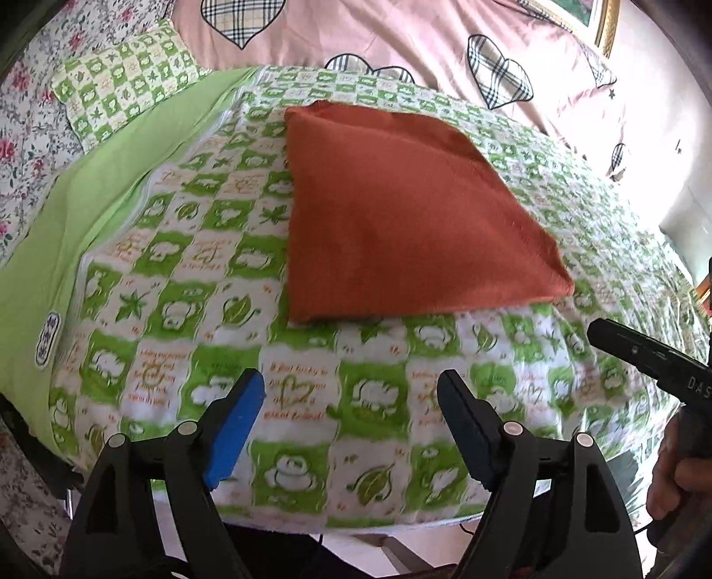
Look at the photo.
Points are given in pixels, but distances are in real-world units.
[request] Measure the straight-line distance from pixel <390, 464> to pixel <313, 403>. Round it. Say it as you would aloud.
[reply] five centimetres
[request] Pixel <306, 139> to pixel <362, 486>, how far? Round it. Say it as you would aloud.
[reply] twenty-seven centimetres
[request] In this photo, does pixel <434, 498> lie less than 30 centimetres from the point the shot was taken from? True or false?
[reply] true
